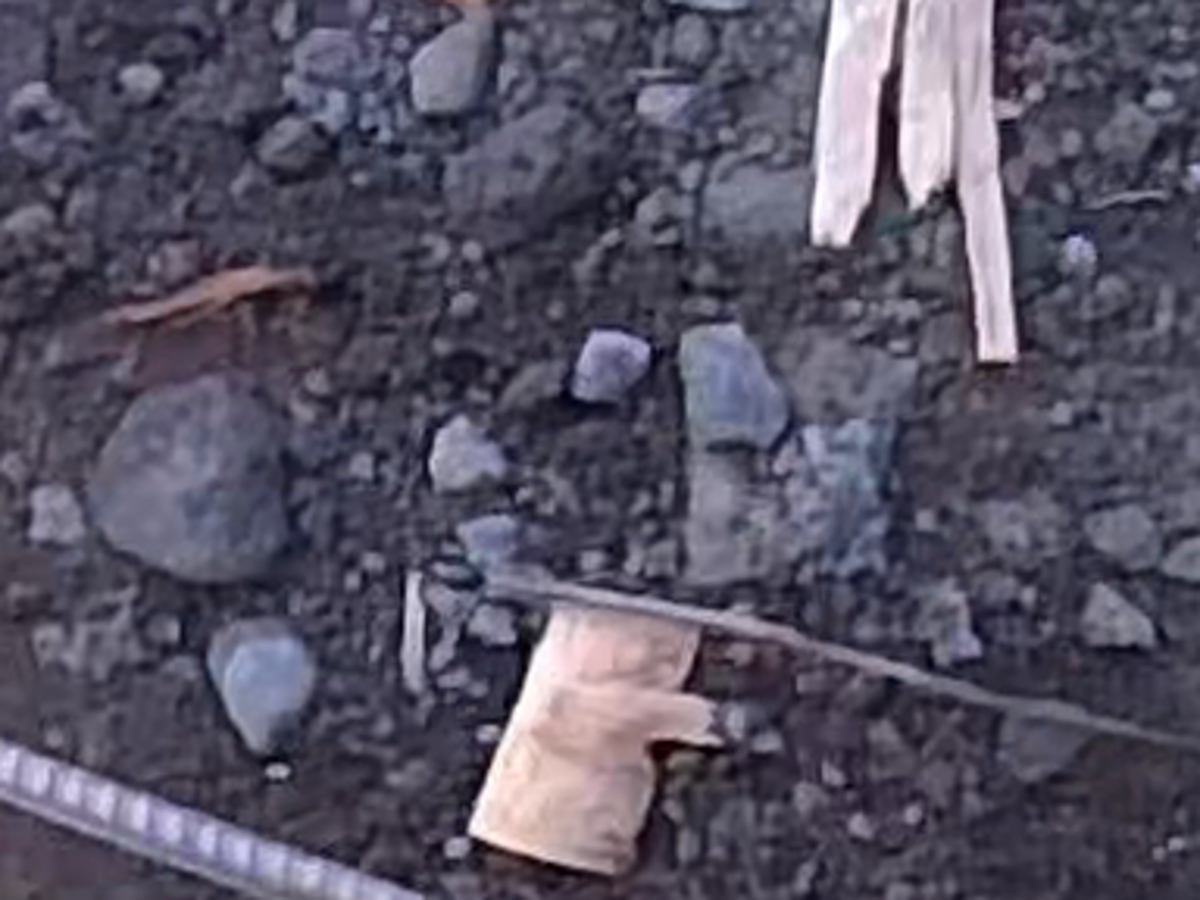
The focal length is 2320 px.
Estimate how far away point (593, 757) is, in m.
0.501
